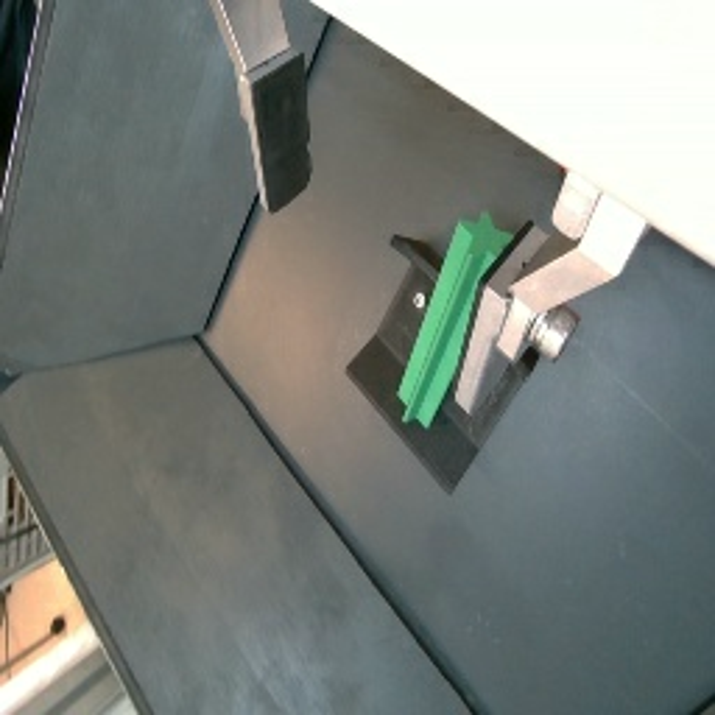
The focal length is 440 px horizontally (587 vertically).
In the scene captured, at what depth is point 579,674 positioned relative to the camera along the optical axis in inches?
13.91

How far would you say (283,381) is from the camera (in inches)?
18.35

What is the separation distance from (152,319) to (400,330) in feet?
0.941

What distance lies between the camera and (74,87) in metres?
0.390

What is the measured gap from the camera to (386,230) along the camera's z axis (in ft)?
1.301

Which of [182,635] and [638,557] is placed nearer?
[638,557]

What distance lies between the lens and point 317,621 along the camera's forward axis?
411mm

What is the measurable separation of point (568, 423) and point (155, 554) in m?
0.389

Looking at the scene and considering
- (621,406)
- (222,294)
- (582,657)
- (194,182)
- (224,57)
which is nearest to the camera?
(621,406)

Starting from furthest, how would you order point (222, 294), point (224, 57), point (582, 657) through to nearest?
point (222, 294)
point (224, 57)
point (582, 657)

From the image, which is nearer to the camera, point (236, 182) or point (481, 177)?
point (481, 177)

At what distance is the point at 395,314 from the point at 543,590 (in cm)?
21.5

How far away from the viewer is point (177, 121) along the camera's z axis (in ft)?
1.354

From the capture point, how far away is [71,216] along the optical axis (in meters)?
0.433

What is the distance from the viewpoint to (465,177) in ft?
1.183

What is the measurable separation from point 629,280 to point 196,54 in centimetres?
38.8

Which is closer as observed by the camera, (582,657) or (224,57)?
(582,657)

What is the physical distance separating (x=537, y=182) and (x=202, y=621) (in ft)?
1.348

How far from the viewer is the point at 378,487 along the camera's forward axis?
425 millimetres

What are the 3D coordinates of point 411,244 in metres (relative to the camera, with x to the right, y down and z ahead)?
(0.047, -0.064, 0.332)

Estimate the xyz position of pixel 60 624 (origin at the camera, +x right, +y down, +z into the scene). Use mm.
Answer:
(-1353, 937, 2016)

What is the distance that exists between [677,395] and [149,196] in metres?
0.475

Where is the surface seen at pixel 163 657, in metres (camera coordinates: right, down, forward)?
(-0.171, 0.207, 0.396)
